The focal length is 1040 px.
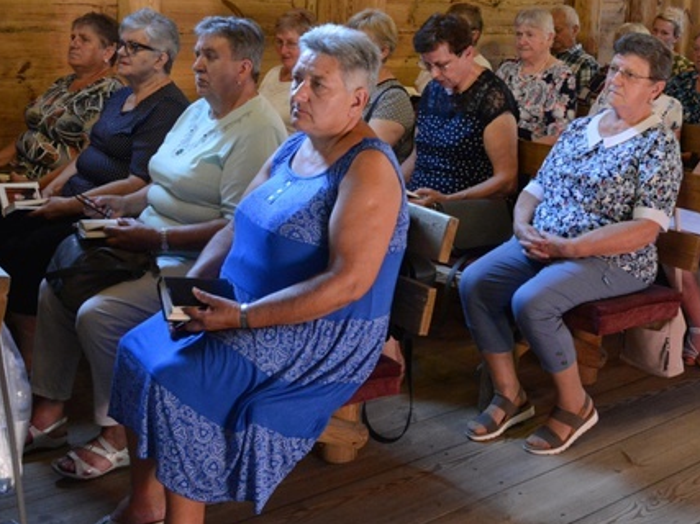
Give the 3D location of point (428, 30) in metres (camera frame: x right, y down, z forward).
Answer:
(0.28, -0.84, 3.70)

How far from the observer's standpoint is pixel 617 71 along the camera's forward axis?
3.16 m

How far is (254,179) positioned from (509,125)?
4.17 ft

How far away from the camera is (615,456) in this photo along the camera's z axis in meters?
3.04

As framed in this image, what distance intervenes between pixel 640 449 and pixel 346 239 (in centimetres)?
135

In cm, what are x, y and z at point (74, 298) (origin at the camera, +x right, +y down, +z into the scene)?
(-74, 10, 288)

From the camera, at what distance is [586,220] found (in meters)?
3.19

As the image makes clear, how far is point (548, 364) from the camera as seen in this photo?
310 centimetres

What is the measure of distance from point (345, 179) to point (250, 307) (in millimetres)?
350

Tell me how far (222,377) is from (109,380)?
2.08 ft

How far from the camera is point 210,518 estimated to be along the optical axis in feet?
8.82

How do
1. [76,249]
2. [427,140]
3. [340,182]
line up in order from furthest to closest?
[427,140] → [76,249] → [340,182]

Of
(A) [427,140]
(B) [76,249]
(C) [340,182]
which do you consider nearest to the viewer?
(C) [340,182]

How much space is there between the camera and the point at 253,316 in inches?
90.2

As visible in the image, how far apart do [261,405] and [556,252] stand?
49.2 inches

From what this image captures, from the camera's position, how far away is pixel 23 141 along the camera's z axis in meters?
4.12

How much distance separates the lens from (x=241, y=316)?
229 centimetres

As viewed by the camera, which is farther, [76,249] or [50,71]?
[50,71]

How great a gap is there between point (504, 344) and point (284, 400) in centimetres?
110

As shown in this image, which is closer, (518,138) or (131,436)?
(131,436)

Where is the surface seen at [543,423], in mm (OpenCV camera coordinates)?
(606, 505, 3233)

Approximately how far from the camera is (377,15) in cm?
430

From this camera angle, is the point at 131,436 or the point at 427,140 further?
the point at 427,140
